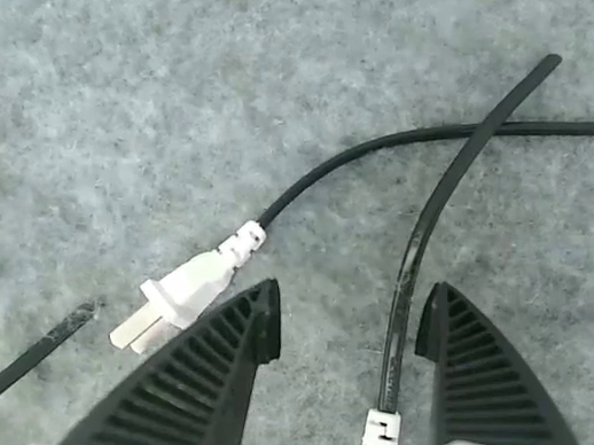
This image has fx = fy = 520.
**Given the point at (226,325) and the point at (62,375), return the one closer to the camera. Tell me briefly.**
Closer: the point at (226,325)

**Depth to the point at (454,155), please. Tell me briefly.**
Maybe 6.3 inches.

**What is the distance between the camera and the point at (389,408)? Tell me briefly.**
It's about 6.1 inches away.

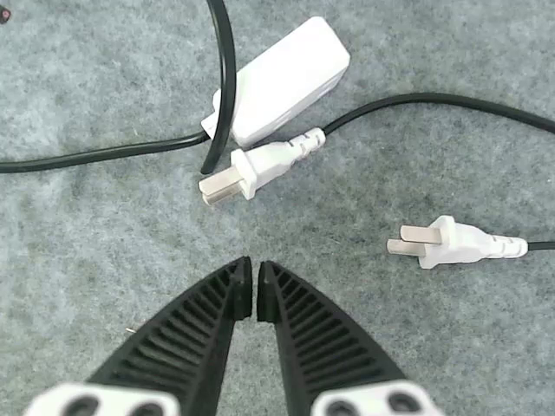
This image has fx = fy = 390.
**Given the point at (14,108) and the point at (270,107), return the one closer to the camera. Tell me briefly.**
Closer: the point at (270,107)

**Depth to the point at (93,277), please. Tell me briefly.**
Maybe 6.3 inches.

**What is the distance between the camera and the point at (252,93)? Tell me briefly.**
It's about 5.3 inches away.

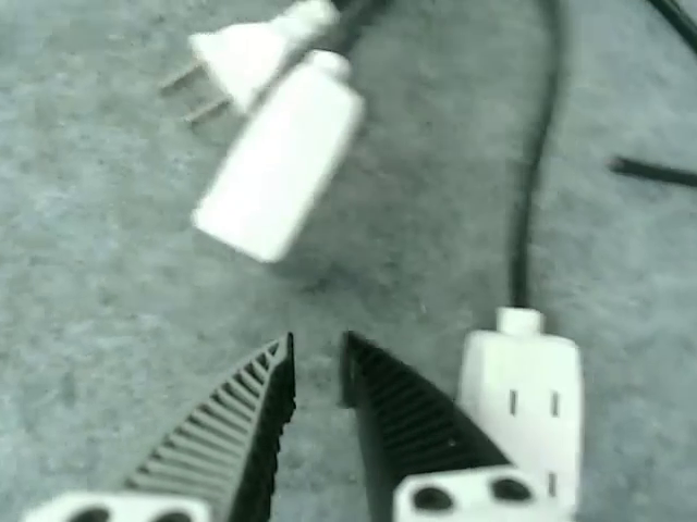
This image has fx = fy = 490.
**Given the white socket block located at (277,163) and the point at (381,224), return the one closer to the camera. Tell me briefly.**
Closer: the white socket block located at (277,163)

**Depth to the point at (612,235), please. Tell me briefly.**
Maybe 5.7 inches.

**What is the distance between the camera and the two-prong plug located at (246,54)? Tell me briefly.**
It's about 4.8 inches away.

